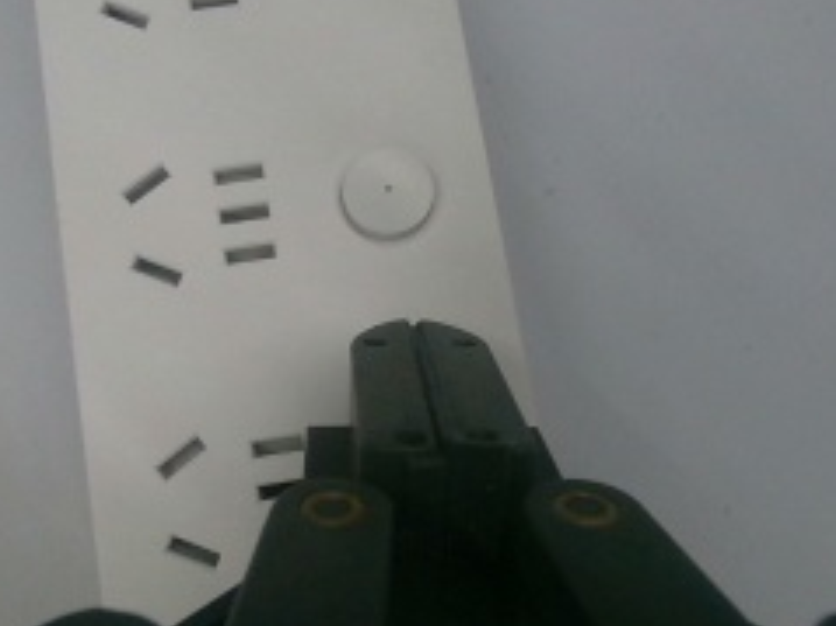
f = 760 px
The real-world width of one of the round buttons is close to 0.014 metres.
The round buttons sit 0.114 metres from the camera.
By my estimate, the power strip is 0.116 metres from the camera.
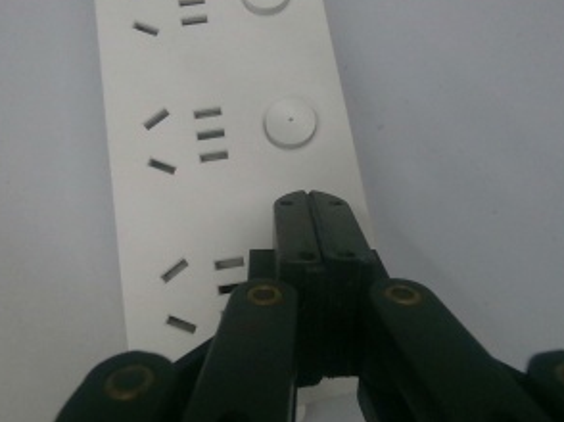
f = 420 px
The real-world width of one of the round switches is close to 0.013 metres.
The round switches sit 0.112 metres from the camera.
